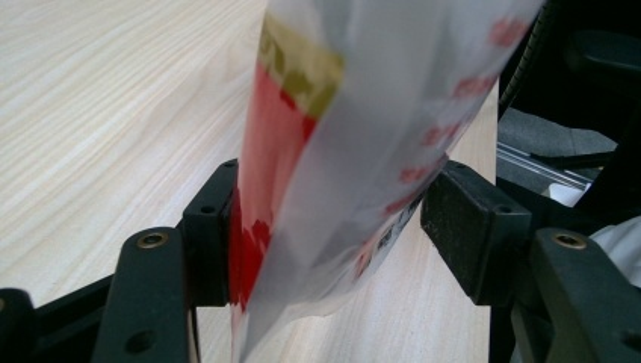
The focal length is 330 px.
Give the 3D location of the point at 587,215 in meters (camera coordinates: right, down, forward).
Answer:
(0.300, 0.039, 0.362)

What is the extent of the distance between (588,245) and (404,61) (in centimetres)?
5.7

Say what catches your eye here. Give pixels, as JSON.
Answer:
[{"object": "bag", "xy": [356, 152]}]

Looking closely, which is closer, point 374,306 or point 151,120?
point 374,306

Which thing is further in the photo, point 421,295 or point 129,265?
point 421,295

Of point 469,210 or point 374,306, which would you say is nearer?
point 469,210

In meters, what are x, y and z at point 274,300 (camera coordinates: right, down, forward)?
(-0.011, 0.031, 0.084)

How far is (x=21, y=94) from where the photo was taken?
0.234 m

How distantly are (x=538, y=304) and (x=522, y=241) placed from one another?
0.015 m

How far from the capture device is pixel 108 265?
0.174 meters

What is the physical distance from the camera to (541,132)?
135.2 centimetres

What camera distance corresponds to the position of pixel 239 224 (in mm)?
77

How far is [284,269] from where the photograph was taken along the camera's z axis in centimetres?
7.8

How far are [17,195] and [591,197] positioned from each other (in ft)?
1.846

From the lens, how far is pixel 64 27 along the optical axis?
0.946 ft

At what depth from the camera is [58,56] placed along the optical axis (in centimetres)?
26.5

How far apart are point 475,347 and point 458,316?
1.7cm

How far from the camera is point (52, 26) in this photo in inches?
11.28
